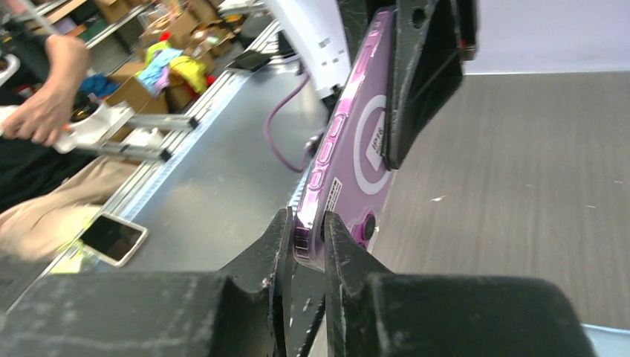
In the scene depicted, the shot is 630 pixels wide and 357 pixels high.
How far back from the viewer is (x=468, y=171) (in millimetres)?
506

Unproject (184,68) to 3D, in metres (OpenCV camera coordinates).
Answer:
(-1.048, -0.882, 2.531)

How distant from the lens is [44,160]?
873 millimetres

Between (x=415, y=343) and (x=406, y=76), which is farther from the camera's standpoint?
(x=406, y=76)

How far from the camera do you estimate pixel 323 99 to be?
50.3 cm

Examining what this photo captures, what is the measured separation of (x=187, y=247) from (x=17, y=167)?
629 millimetres

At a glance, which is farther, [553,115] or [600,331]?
[553,115]

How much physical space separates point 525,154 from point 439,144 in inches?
5.10

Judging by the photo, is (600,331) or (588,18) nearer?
(600,331)

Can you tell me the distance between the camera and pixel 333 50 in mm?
476

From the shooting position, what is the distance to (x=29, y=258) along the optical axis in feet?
2.445

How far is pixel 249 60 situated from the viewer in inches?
37.04

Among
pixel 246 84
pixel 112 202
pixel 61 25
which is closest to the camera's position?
pixel 112 202

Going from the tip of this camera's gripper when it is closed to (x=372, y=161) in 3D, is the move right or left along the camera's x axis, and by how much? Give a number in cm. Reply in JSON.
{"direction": "right", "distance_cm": 3.4}

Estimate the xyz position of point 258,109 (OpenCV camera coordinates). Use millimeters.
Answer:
(-146, -174, 801)

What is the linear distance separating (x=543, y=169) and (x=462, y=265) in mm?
197

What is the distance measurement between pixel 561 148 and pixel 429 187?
20.3 centimetres

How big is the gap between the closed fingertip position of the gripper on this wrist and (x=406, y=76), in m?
0.092

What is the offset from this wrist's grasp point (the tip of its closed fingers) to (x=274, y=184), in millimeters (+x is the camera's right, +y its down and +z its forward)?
(-78, -7, 463)

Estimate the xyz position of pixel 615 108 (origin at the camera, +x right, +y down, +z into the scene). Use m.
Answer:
(0.468, -0.112, 0.499)

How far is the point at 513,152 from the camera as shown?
0.502 meters

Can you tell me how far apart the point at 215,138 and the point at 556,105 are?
692mm

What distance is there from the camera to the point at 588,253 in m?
0.381

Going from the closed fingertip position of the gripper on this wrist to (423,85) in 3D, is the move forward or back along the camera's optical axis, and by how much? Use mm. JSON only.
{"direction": "forward", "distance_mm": 39}

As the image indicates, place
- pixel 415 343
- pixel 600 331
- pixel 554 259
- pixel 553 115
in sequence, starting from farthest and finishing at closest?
pixel 553 115
pixel 554 259
pixel 600 331
pixel 415 343

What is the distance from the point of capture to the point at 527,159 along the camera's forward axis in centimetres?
48.7

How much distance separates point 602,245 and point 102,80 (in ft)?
9.048
